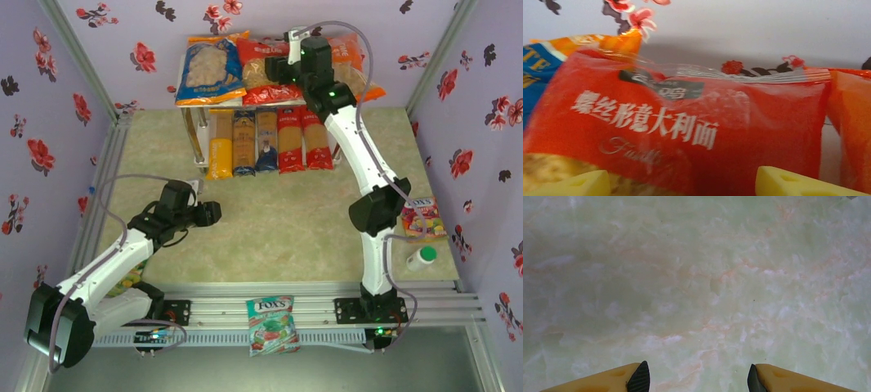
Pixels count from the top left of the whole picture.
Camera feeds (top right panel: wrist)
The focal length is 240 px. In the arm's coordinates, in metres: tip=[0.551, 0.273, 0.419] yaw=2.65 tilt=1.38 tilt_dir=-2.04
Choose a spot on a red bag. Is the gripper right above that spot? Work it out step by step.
Red bag: pixel (683, 123)
Going straight down, the gripper lands at: (685, 191)
Gap right in the image ≈ 0.001 m
Gap up in the image ≈ 0.026 m
Image right, in the arm's axes = (cos(yaw), sin(yaw)) = (cos(2.65), sin(2.65)) = (-0.882, 0.472)
Image up, in the arm's axes = (-sin(yaw), cos(yaw)) = (-0.472, -0.882)
Move = gap right * image right + gap up * image up = 0.001 * (-0.882, 0.472) + 0.026 * (-0.472, -0.882) = (-0.013, -0.022) m
New position = tip + move = (0.551, 0.273) + (-0.013, -0.022) = (0.538, 0.251) m
Distance to move = sqrt((-0.013)^2 + (-0.022)^2) = 0.026 m
Lined up (within 0.02 m)? 0.026 >= 0.02, so no
